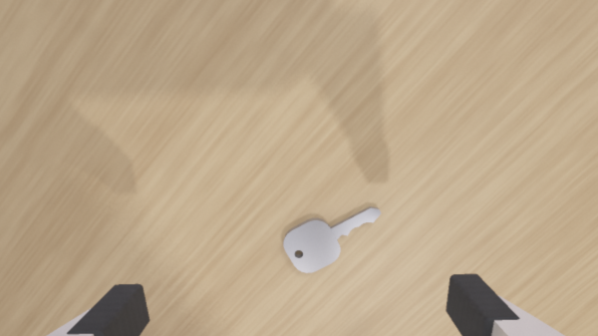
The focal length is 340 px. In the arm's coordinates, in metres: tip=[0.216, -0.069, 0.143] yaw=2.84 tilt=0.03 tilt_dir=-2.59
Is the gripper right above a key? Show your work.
Key: at (322, 239)
Going straight down, the gripper lands at: (297, 239)
Gap right in the image ≈ 0.011 m
Gap up in the image ≈ -0.001 m
Image right, in the arm's axes = (cos(yaw), sin(yaw)) = (cos(2.84), sin(2.84)) = (-0.955, 0.297)
Image up, in the arm's axes = (-sin(yaw), cos(yaw)) = (-0.297, -0.955)
Move = gap right × image right + gap up × image up = 0.011 × (-0.955, 0.297) + (-0.001) × (-0.297, -0.955) = (-0.010, 0.004) m
New position = tip + move = (0.216, -0.069) + (-0.010, 0.004) = (0.206, -0.065) m
Length of the move = √((-0.010)² + 0.004²) = 0.011 m
Lined up (within 0.02 m)? 0.011 < 0.02, so yes
